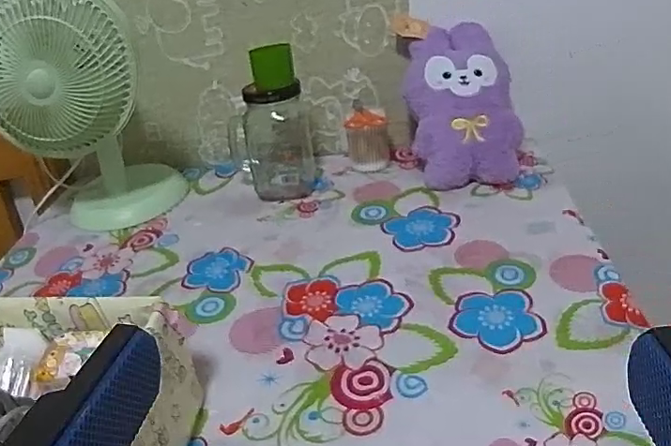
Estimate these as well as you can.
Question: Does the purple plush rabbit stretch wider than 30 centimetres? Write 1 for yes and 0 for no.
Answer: 0

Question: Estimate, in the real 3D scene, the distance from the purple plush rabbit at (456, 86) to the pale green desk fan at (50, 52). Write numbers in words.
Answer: Forty-eight centimetres.

